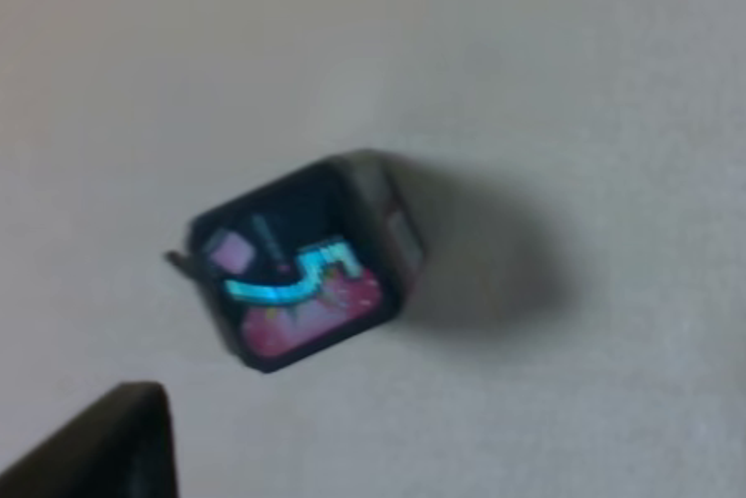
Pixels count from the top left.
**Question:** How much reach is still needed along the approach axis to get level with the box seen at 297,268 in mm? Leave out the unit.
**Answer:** 106

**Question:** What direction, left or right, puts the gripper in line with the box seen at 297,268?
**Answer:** left

